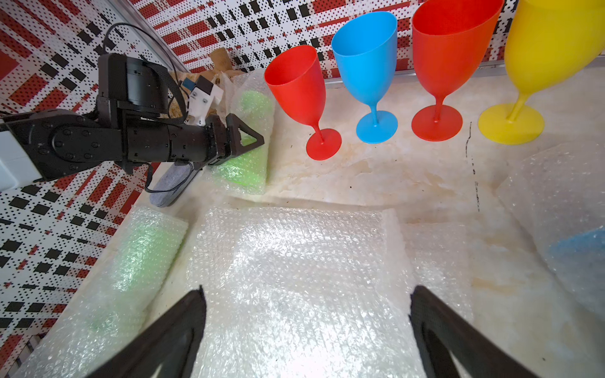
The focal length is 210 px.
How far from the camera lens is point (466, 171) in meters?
0.313

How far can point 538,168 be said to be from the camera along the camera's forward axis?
0.258 m

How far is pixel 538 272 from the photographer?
23.6 centimetres

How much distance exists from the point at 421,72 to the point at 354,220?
208 mm

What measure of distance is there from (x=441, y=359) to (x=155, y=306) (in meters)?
0.494

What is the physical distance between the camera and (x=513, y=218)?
26.6 centimetres

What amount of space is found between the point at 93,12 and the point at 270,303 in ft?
2.501

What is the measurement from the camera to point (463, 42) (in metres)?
0.220

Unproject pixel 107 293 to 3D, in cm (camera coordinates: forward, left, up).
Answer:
(34.7, 32.4, -16.5)

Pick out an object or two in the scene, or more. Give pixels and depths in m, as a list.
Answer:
- wrapped green goblet (244, 172): 0.392 m

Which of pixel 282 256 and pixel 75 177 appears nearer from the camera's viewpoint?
pixel 282 256

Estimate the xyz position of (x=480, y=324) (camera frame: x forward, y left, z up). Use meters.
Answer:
(0.233, -0.194, -0.143)

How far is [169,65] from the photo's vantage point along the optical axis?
0.668 metres

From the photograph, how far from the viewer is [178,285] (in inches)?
16.17

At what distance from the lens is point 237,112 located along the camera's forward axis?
1.399 feet

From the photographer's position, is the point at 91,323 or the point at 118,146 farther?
the point at 91,323

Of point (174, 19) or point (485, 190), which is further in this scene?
point (174, 19)

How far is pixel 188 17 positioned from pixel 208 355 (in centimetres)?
69.5
